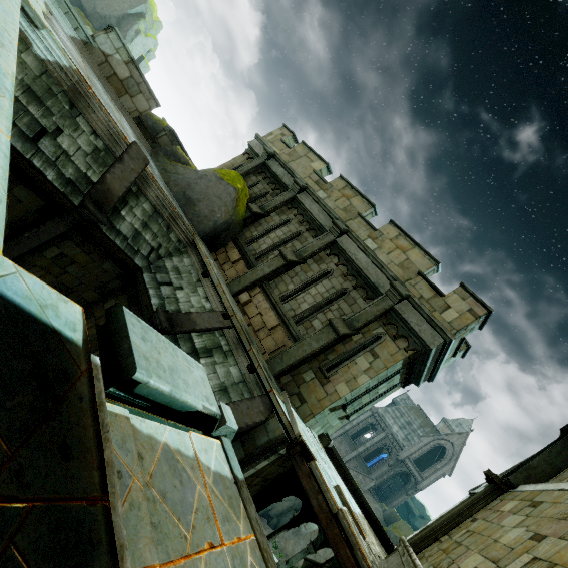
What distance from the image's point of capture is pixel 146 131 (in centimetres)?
1202

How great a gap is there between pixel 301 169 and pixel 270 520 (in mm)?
30561

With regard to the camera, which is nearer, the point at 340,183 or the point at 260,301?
the point at 260,301

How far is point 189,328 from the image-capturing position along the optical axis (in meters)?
8.72

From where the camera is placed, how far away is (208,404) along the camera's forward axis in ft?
13.5

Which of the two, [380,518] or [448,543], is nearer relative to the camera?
[448,543]

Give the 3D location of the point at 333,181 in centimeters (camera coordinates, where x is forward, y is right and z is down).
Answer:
(1410, 219, -449)

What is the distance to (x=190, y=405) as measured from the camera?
3.65m

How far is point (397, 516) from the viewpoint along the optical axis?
35.7 meters

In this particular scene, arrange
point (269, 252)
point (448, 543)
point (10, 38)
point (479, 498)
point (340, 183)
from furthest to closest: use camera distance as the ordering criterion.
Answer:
point (340, 183)
point (269, 252)
point (479, 498)
point (448, 543)
point (10, 38)

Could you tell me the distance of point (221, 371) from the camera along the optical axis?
27.1ft

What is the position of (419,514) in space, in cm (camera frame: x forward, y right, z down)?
(5102, 2211, 3753)

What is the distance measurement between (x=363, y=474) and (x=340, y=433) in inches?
245

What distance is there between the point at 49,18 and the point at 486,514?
1529 centimetres

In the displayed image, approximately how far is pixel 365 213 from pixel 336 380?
6726 millimetres

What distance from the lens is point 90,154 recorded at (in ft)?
26.1

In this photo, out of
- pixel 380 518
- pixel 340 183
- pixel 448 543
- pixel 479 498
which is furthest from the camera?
pixel 380 518

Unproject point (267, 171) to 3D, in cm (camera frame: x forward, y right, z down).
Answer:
(1577, -75, -548)

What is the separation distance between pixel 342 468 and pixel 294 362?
14.2 ft

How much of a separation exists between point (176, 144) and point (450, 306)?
11.6m

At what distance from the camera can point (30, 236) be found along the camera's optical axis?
7.96 m

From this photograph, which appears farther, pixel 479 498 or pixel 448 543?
pixel 479 498

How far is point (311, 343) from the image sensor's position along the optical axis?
9883 mm
